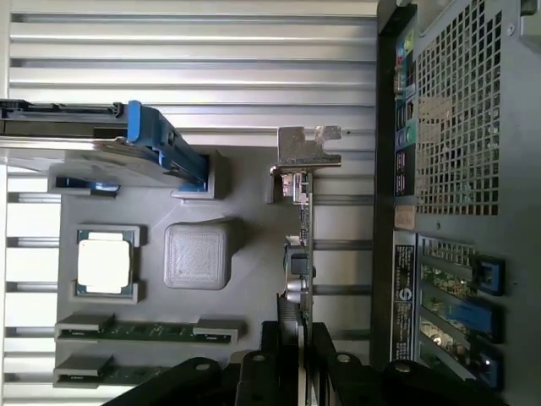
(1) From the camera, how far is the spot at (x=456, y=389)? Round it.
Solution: ~3 inches.
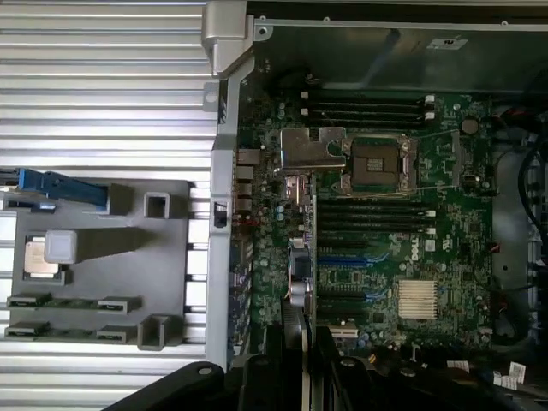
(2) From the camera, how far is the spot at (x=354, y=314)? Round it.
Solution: ~16 inches.
